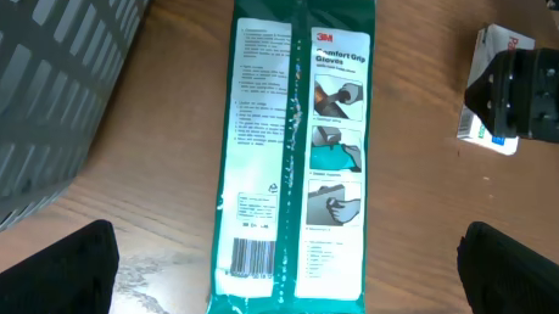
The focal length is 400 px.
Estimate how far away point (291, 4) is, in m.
0.38
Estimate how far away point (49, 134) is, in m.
0.20
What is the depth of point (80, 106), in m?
0.24
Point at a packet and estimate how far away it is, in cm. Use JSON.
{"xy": [289, 245], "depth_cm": 33.5}
